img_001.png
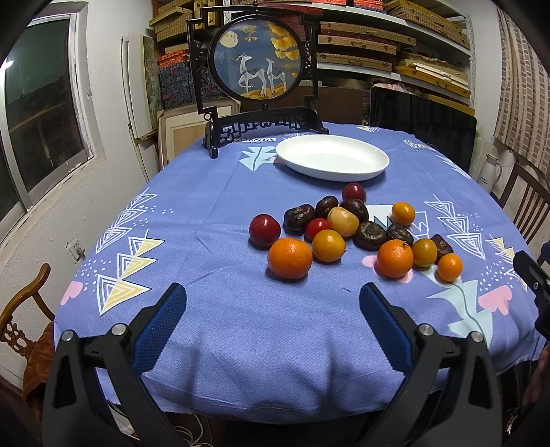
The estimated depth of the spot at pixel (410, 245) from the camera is twenty-three centimetres.
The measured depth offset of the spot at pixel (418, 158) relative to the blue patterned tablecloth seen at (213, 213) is seventeen centimetres.
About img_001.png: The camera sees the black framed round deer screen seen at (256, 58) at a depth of forty-eight centimetres.
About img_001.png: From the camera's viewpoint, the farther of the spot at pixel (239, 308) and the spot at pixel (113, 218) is the spot at pixel (113, 218).
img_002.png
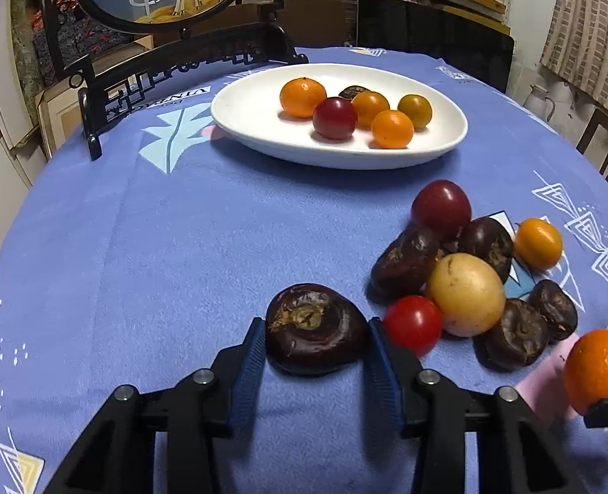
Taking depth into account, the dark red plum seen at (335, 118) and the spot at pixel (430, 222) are twelve centimetres apart.
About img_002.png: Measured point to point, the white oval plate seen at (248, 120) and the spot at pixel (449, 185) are twenty centimetres apart.
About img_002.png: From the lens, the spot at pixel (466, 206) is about fourteen centimetres away.
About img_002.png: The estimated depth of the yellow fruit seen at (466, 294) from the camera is ten centimetres.
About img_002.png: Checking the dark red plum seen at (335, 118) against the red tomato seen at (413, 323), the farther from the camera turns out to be the dark red plum.
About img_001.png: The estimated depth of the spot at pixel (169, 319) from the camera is nine centimetres.
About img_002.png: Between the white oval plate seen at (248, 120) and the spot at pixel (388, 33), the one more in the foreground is the white oval plate seen at (248, 120).
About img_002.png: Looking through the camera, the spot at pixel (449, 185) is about fifteen centimetres away.
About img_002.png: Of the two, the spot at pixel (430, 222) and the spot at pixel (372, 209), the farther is the spot at pixel (372, 209).
